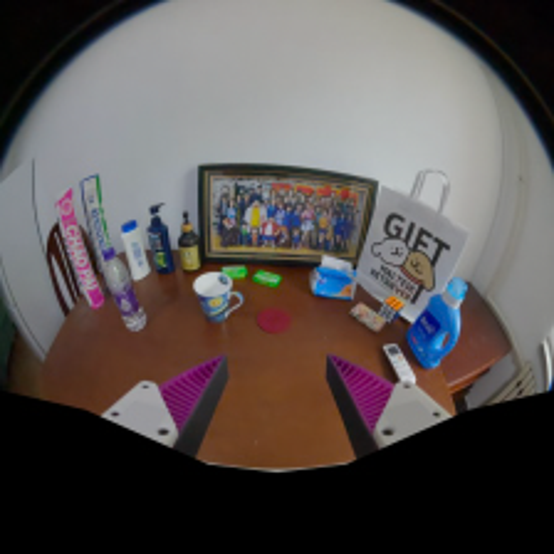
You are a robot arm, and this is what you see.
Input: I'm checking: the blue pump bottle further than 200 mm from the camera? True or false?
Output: true
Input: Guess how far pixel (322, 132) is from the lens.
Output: ~594 mm
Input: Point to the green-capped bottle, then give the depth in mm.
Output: not in this picture
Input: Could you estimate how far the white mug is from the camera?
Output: ~464 mm
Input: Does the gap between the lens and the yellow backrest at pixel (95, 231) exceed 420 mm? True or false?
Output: not in frame
